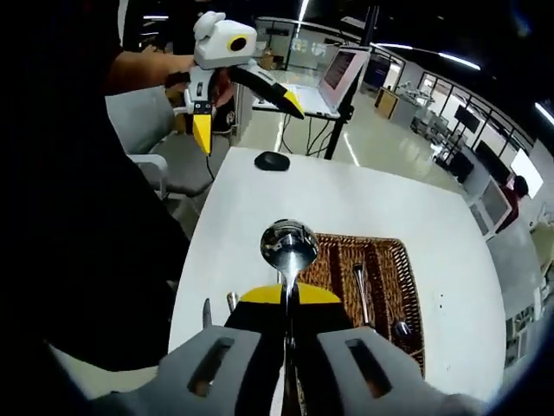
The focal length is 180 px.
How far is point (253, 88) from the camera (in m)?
0.240
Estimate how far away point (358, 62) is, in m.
0.383
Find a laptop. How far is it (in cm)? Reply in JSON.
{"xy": [320, 100], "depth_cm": 58.6}
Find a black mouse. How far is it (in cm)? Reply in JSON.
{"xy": [270, 160], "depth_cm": 49.4}
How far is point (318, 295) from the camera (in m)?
0.088
